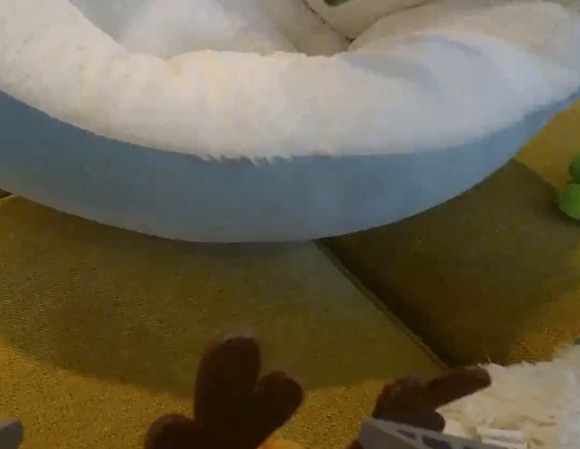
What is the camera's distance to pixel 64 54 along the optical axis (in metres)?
0.21

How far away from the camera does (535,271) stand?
0.36 metres

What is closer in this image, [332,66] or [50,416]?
[50,416]

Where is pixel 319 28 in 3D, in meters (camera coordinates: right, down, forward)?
(0.028, -0.166, 0.460)

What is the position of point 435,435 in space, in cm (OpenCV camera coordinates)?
(2.8, 3.8, 9.6)

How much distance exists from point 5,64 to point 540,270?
33.8 centimetres

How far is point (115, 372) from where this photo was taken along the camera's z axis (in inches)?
10.42

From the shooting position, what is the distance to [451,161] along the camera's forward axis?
0.28 metres

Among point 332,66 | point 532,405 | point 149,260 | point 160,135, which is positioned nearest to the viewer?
point 160,135

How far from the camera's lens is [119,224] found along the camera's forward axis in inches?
9.75

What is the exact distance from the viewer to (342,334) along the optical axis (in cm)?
31.1

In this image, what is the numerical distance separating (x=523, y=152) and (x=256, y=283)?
27.3cm

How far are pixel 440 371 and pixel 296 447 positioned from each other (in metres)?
0.21

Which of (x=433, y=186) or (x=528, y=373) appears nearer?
(x=528, y=373)

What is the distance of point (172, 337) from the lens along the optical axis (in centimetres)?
28.7

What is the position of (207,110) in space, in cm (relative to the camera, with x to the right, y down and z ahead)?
(-3.3, -5.0, 22.6)

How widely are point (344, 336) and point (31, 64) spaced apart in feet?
0.72

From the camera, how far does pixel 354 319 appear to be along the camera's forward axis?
0.33 meters

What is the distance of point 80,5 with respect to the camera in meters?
0.40

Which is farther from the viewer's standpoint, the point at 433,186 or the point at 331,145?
the point at 433,186

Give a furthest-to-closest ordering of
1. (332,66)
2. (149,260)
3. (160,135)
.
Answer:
(149,260) → (332,66) → (160,135)

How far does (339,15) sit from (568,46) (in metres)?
0.18

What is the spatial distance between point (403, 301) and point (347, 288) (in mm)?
49
